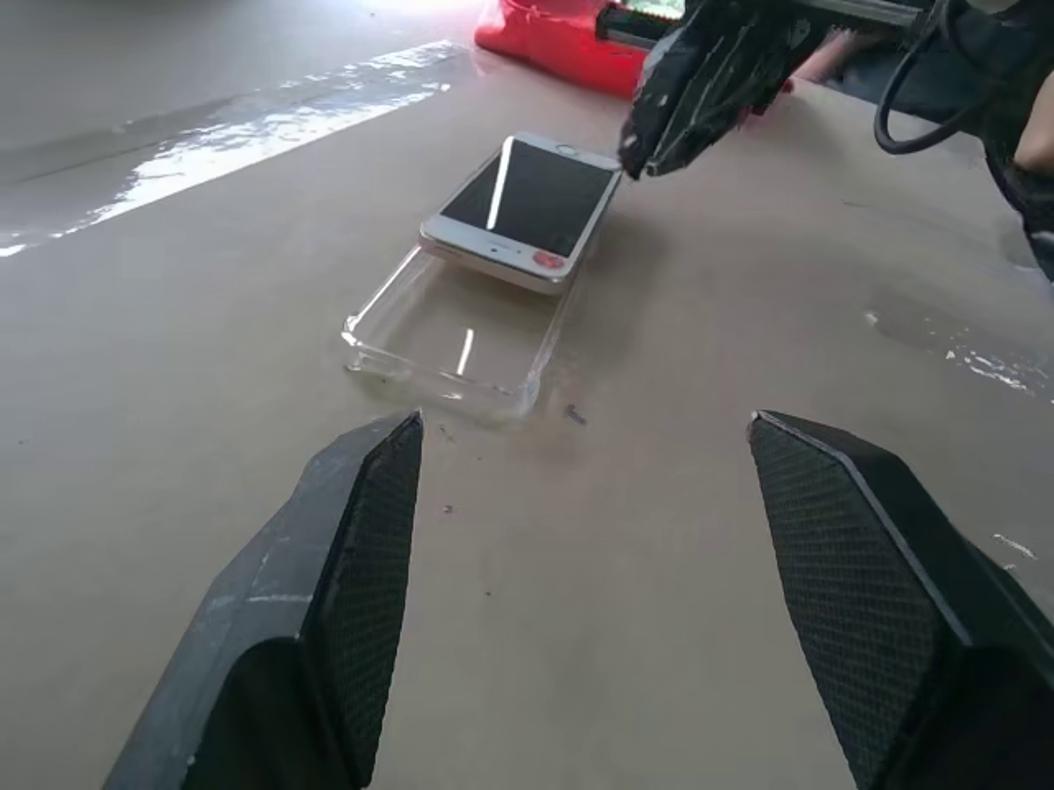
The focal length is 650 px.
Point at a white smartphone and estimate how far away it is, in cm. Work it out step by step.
Pixel: (521, 223)
Endpoints: (464, 186), (594, 232)
Size in the image = √((594 − 464)² + (232 − 186)²) = 138 px
Actual size ≈ 5.5 cm
Depth = focal length × actual size / size in the image = 650 × 5.5 / 138 = 25.9 cm
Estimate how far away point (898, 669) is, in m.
0.063
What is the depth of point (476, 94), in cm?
39.0
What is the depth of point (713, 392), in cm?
21.3
